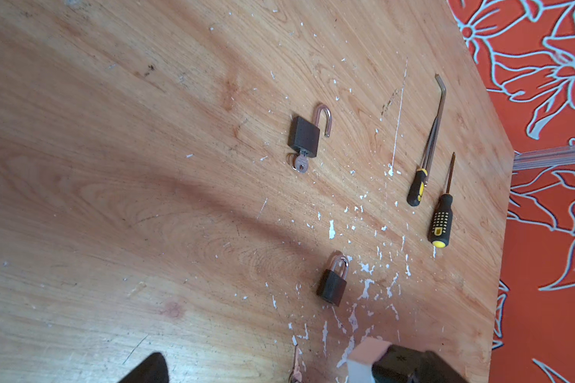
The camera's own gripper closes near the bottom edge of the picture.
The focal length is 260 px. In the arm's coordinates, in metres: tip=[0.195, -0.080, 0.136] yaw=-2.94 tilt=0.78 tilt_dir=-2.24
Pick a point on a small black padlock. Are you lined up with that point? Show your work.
Small black padlock: pixel (332, 286)
Going straight down, the gripper lands at: (185, 290)
Error right in the image ≈ 0.147 m
Error up in the image ≈ -0.017 m
Image right, in the arm's axes = (cos(yaw), sin(yaw)) = (cos(-2.94), sin(-2.94)) = (-0.980, -0.200)
Image up, in the arm's axes = (-sin(yaw), cos(yaw)) = (0.200, -0.980)
Move = error right × image right + error up × image up = 0.147 × (-0.980, -0.200) + (-0.017) × (0.200, -0.980) = (-0.147, -0.013) m
Goal = tip + move = (0.195, -0.080) + (-0.147, -0.013) = (0.048, -0.093) m
Length of the move = √((-0.147)² + (-0.013)²) = 0.148 m
Lined up (within 0.02 m)? 0.148 ≥ 0.02, so no
